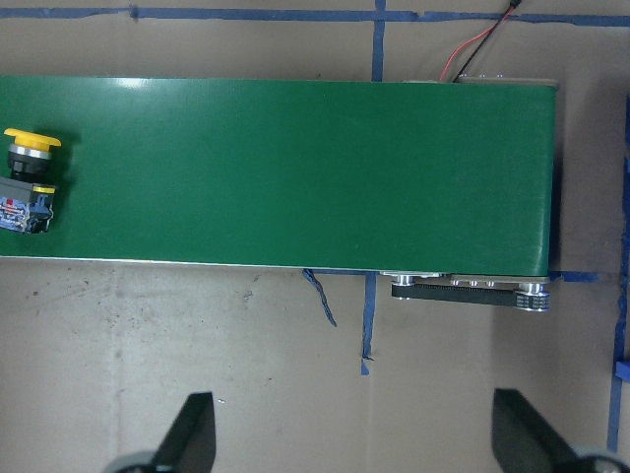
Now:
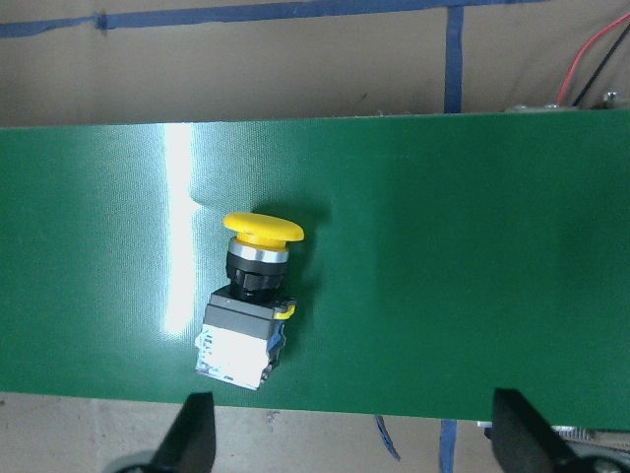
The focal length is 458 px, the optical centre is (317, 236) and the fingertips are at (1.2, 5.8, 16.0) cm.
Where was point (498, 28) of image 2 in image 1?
[406, 36]
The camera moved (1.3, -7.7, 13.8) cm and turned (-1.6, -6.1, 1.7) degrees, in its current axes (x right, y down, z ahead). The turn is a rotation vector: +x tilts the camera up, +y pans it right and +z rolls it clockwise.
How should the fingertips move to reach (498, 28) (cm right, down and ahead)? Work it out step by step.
In image 1: (406, 36)
Lens distortion: small
With the camera's turn undone = (406, 36) rotated by (1.6, 6.1, -1.7) degrees = (453, 12)
Disparity in x = 453 - 498 = -45 px
Pixels from centre = 453 - 317 = 136 px
Depth = (focal length * move right - pixels from centre * move ahead) / disparity = (458 * 1.3 - 136 * 13.8) / (-45) = (595.4 - 1876.8) / (-45) = -1281.4 / (-45) = 28.5 cm
Right of the camera = (x - centre x) * depth / focal length = (498 - 317) * 28.5 / 458 = 11.3 cm
Down from the camera = (y - centre y) * depth / focal length = (28 - 236) * 28.5 / 458 = -12.9 cm
From the fingertips = (right, down, depth) - fingertips = (11.3, -12.9, 28.5) - (1.2, 5.8, 16.0) = (10.1, -18.7, 12.5) cm
Between the fingers? no
